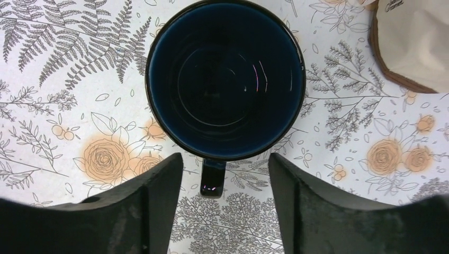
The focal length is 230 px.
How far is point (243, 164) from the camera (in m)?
0.225
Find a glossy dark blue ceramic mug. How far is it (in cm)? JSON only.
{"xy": [225, 75], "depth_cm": 19.1}
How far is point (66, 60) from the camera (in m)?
0.192
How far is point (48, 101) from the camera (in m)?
0.196
